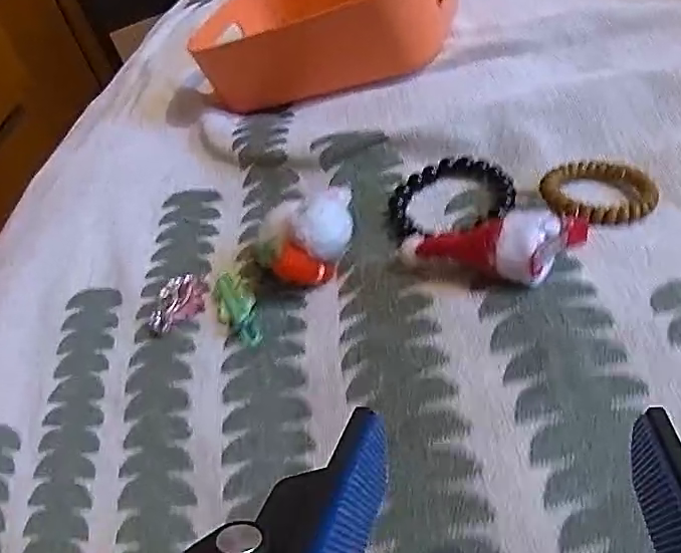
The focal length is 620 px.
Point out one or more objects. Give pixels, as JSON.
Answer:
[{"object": "gold ring-shaped band", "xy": [602, 192]}, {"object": "black bead bracelet", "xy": [451, 202]}]

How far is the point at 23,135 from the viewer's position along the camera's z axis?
119.4cm

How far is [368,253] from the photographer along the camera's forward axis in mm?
306

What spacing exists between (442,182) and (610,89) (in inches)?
4.28

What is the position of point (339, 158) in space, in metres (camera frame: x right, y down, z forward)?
(-0.002, -0.068, 0.356)

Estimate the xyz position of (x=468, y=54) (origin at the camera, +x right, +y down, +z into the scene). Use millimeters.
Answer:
(82, -151, 398)

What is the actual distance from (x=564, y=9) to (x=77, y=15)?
1518 mm

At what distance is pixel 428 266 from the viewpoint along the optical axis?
0.891ft

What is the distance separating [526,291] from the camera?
0.237 meters

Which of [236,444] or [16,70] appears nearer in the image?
[236,444]

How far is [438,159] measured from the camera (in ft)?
1.076

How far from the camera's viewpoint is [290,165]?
0.377 m

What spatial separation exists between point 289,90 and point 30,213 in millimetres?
257

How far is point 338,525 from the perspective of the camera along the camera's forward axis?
0.294ft

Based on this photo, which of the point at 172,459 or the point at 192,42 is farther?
the point at 192,42

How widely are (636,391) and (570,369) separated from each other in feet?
0.082

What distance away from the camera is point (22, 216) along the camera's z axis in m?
0.509

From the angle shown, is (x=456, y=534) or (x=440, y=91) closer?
(x=456, y=534)
